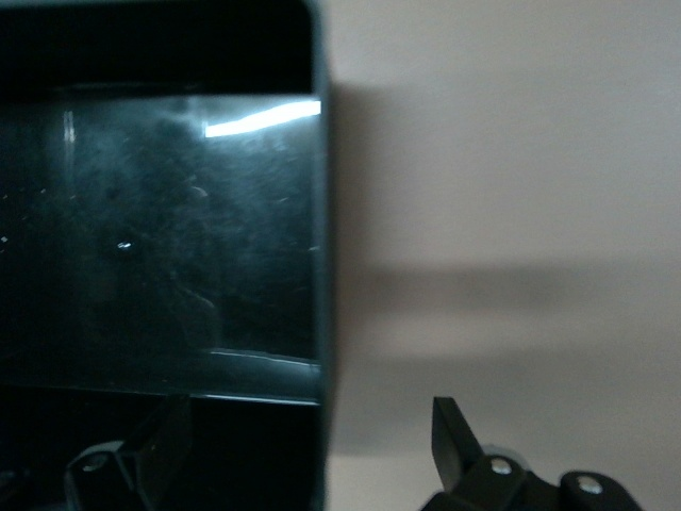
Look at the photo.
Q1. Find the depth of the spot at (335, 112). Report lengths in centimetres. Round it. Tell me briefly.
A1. The z-distance from the camera to the spot at (335, 112) is 26 centimetres.

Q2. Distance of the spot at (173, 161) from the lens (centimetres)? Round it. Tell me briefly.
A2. From where the picture was taken, the spot at (173, 161) is about 27 centimetres away.

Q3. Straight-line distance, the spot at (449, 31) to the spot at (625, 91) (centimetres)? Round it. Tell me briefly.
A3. The distance from the spot at (449, 31) to the spot at (625, 91) is 11 centimetres.

